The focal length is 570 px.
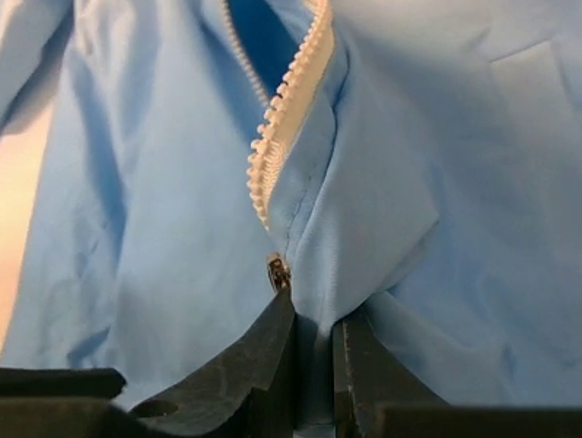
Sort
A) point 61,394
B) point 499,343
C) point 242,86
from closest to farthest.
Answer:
point 499,343 < point 61,394 < point 242,86

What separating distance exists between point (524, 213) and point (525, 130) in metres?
0.039

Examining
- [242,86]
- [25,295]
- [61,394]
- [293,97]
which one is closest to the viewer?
[293,97]

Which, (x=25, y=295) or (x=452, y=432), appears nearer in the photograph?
(x=452, y=432)

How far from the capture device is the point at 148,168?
38.8cm

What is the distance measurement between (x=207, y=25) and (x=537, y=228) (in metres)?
0.234

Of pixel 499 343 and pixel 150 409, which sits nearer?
pixel 150 409

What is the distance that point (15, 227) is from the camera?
0.548 metres

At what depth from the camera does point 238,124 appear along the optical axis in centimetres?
34.0

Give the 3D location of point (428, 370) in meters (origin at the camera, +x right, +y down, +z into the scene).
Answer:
(0.036, 0.040, 0.148)

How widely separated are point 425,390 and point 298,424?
0.049 metres

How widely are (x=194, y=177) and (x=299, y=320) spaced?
0.804 feet

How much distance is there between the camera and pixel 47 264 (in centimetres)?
48.0

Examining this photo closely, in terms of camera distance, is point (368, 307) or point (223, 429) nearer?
point (223, 429)

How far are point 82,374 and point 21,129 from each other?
14.13 inches

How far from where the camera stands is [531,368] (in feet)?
0.786

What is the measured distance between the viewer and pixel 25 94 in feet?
1.865

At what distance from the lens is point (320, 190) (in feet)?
0.411

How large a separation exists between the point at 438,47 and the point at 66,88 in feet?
1.116

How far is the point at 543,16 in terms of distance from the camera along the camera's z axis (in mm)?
260

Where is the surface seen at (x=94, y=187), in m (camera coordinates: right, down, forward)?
(-0.151, -0.024, 0.457)

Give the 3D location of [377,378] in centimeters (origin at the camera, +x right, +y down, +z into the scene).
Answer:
(1.4, 2.5, 8.9)

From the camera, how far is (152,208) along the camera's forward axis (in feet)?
1.253
